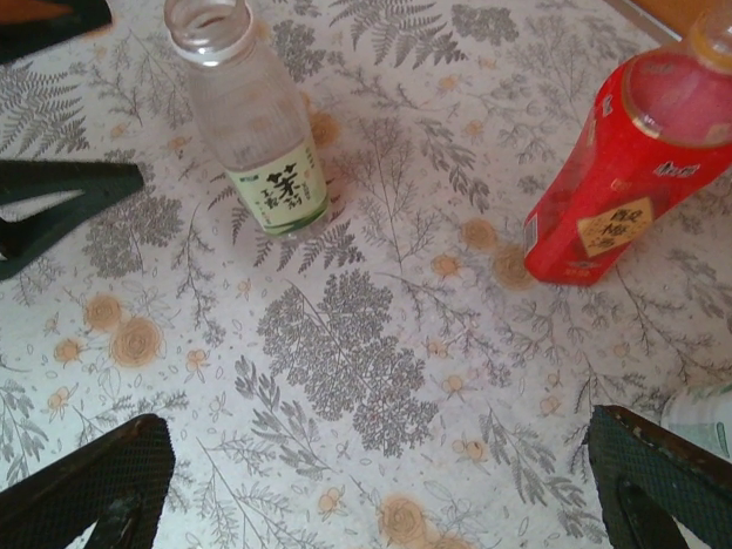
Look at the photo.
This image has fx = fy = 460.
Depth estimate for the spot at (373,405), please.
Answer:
roughly 0.328 meters
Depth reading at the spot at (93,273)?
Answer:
roughly 0.382 meters
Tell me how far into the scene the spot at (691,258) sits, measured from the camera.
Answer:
roughly 0.353 meters
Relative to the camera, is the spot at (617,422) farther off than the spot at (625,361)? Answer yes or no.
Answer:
no
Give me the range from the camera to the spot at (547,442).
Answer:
roughly 0.311 meters
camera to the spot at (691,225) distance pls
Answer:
roughly 0.363 meters
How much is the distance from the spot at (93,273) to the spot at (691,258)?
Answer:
roughly 0.485 meters
